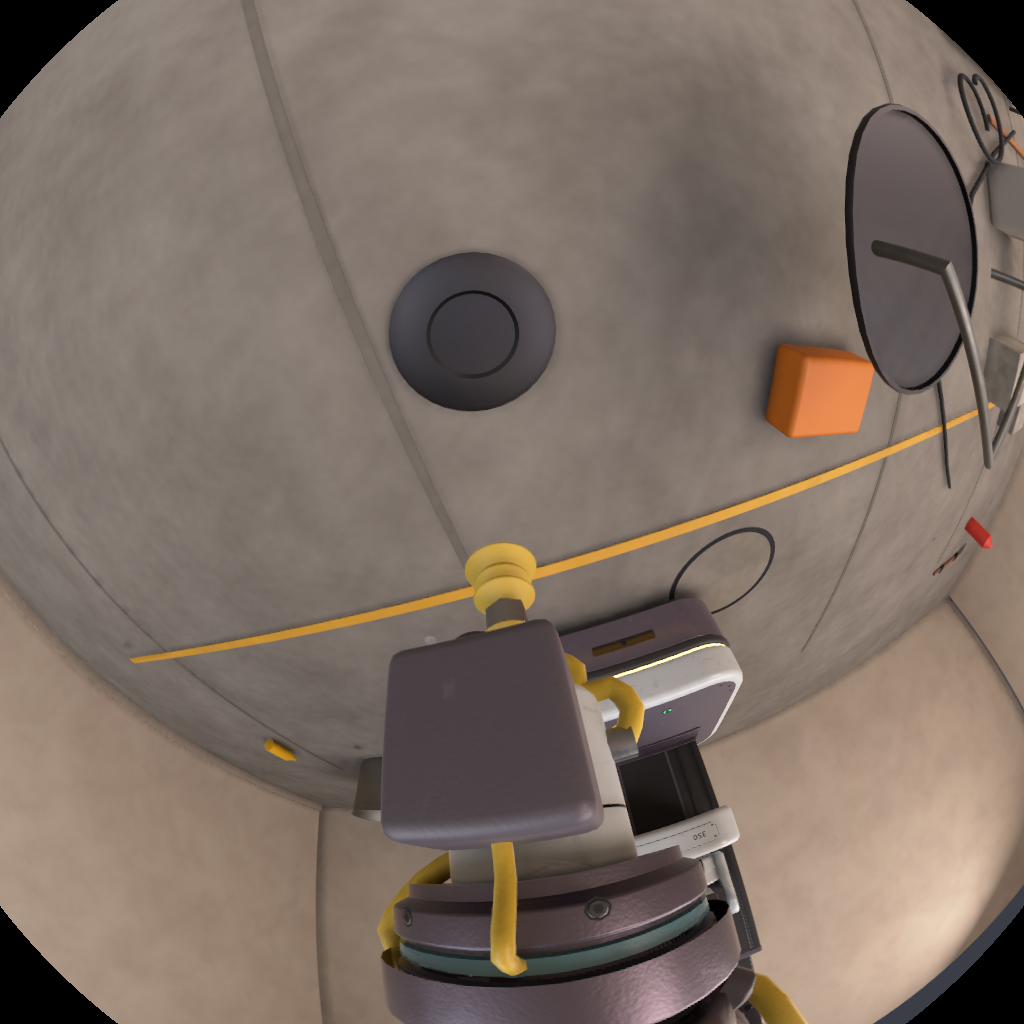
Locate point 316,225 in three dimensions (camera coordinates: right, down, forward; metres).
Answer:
(-0.242, -0.355, 0.348)

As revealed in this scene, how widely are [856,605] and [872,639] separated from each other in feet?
2.953

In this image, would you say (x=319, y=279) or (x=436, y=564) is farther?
(x=436, y=564)

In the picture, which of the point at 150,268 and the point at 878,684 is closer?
the point at 150,268

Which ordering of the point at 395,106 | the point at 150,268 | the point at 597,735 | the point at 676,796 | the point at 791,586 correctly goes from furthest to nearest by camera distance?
the point at 791,586, the point at 676,796, the point at 150,268, the point at 395,106, the point at 597,735

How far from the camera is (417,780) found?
4.6cm

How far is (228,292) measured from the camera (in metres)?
0.372

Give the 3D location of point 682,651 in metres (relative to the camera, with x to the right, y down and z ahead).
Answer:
(0.349, 0.286, 0.711)

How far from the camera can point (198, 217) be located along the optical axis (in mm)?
293

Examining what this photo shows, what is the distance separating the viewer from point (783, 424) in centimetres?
53.6

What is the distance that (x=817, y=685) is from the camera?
1.747m

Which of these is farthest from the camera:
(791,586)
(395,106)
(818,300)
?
(791,586)

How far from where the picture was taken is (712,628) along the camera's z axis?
746mm

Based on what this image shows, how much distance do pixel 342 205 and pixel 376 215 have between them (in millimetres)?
48

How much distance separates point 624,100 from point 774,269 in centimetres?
33.9

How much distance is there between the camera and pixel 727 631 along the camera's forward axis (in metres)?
1.017

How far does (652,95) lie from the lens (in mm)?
273

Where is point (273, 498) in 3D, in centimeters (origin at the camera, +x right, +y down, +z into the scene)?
(-40.4, -2.3, 57.5)

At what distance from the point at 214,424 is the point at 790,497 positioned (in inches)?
44.34

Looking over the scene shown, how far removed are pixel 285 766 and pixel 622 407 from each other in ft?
7.034

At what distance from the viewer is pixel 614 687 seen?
0.285 feet

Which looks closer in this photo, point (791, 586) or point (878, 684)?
point (791, 586)

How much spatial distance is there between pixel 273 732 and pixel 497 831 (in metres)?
1.676
